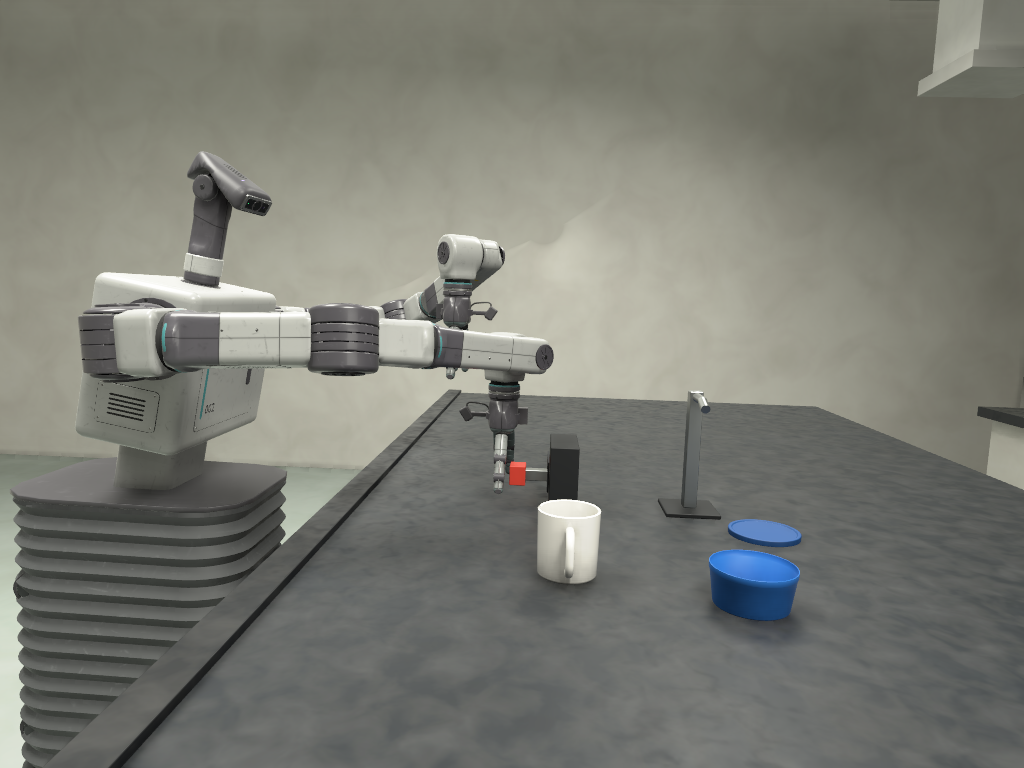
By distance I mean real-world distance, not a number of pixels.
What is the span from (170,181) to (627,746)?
17.020ft

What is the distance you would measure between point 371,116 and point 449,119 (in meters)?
0.524

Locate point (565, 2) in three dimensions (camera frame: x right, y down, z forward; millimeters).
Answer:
(346, -2468, 4597)

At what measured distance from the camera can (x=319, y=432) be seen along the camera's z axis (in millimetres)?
5021

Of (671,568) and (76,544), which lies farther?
(76,544)

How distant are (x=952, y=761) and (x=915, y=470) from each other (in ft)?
4.048

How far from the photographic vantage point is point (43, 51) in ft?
15.739

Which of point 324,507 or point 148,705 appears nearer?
point 148,705

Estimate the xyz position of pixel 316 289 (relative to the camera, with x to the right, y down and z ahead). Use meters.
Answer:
(-1.348, -0.652, 4.900)

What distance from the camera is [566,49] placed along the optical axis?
4.631 metres

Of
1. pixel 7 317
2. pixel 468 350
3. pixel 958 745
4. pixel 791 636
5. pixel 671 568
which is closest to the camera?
pixel 958 745

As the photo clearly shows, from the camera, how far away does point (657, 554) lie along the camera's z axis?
1.064 m

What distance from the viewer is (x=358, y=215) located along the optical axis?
189.98 inches

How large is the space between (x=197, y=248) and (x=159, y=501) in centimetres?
45.0

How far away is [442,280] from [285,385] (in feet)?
12.111

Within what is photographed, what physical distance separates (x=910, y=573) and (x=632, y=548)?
1.294 ft

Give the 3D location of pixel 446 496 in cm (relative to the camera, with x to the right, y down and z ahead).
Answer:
(-12.3, 21.1, 133.4)

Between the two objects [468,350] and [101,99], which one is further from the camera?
[101,99]

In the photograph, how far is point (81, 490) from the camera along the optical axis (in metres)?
1.260

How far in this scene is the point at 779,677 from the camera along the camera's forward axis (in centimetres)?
72.3

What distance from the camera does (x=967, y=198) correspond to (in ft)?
15.158

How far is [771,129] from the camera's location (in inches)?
182.23

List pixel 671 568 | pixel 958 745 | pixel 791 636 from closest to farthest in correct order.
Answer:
1. pixel 958 745
2. pixel 791 636
3. pixel 671 568
